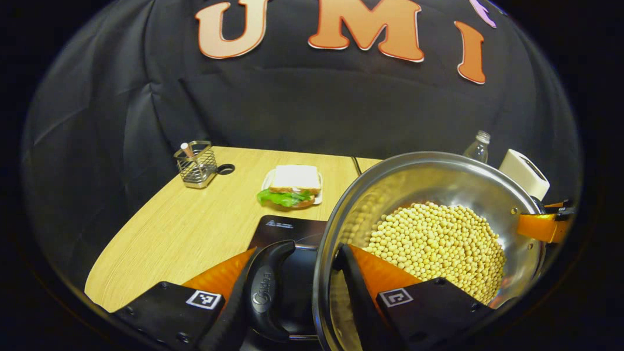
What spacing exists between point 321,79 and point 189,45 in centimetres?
50.5

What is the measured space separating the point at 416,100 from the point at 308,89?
33.6 cm

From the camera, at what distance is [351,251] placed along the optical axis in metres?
0.125

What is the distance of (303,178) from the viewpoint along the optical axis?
1.384 ft

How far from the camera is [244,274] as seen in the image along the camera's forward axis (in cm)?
9.0

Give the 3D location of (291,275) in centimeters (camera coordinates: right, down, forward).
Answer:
(-2.3, 14.7, 21.0)

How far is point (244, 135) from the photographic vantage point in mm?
644

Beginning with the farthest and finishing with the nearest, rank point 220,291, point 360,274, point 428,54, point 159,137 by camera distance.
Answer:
1. point 159,137
2. point 428,54
3. point 360,274
4. point 220,291

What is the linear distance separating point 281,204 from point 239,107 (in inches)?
16.82

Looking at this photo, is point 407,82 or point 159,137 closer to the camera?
point 407,82

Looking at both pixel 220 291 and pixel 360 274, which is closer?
pixel 220 291

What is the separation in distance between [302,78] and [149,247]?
61.8 centimetres

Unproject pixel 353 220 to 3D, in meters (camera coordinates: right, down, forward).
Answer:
(0.037, 0.045, 0.159)

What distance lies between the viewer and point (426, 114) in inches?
19.05

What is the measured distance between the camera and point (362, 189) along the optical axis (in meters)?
0.151

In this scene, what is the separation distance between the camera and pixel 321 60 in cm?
43.6

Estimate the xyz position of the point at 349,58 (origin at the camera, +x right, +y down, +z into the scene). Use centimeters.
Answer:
(11.4, -36.9, 42.2)

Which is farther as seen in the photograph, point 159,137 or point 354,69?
point 159,137

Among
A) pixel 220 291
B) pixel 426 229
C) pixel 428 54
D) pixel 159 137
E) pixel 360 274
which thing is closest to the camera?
pixel 220 291

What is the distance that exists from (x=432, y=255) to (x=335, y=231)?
12.5 cm

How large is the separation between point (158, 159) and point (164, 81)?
397 mm

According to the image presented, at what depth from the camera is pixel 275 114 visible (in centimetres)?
57.0

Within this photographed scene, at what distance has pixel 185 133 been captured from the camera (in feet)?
2.041
